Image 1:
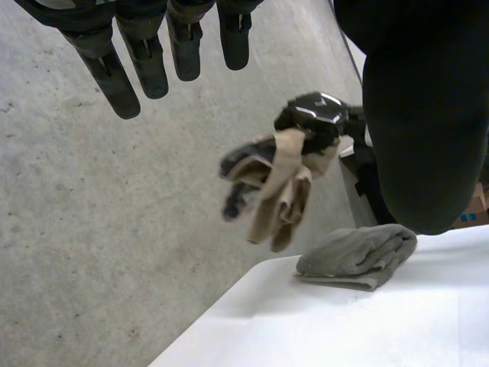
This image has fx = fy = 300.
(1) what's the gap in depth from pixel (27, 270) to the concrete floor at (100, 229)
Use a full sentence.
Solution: The distance from the camera to the concrete floor at (100, 229) exceeds that to pixel (27, 270) by 110 mm.
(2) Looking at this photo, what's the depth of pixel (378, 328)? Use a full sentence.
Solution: Relative to the camera, pixel (378, 328) sits at a depth of 433 mm.
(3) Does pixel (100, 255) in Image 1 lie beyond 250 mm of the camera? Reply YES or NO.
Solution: YES
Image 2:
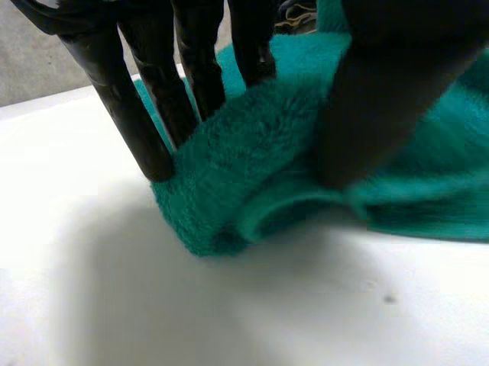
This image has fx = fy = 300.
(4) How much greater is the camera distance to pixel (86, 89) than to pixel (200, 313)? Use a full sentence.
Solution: In this image, pixel (86, 89) is behind pixel (200, 313) by roughly 420 mm.
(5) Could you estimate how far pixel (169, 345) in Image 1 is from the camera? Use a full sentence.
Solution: From the lens, pixel (169, 345) in Image 1 is about 655 mm away.
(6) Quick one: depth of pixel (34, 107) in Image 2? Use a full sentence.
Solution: The distance from the camera to pixel (34, 107) in Image 2 is 486 mm.
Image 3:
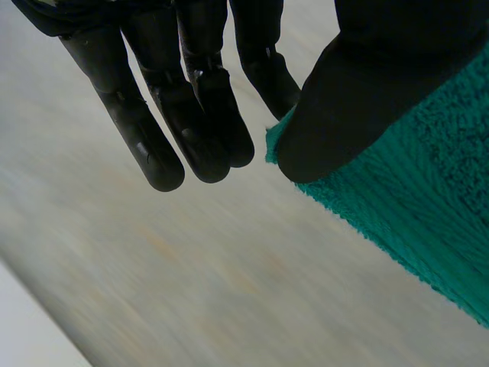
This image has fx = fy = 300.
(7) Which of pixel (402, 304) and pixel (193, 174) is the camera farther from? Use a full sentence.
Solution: Comparing pixel (402, 304) with pixel (193, 174), the object at greater depth is pixel (193, 174).
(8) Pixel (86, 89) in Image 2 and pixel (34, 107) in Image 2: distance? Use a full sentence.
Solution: Pixel (34, 107) in Image 2 lies at a distance from pixel (86, 89) in Image 2 of about 127 mm.
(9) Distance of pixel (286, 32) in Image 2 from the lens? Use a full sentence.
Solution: The camera sees pixel (286, 32) in Image 2 at a depth of 567 mm.
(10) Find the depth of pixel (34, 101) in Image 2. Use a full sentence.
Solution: The estimated depth of pixel (34, 101) in Image 2 from the camera is 541 mm.
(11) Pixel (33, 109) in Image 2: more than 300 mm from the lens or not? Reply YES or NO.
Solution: YES
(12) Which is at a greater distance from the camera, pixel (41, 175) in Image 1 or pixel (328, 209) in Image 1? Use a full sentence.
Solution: For pixel (41, 175) in Image 1 versus pixel (328, 209) in Image 1, the deeper object is pixel (328, 209) in Image 1.
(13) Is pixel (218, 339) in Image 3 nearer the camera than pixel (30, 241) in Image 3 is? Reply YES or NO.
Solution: YES
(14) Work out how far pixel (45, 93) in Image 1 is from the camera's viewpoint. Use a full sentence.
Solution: Pixel (45, 93) in Image 1 lies at roughly 607 mm from the camera.
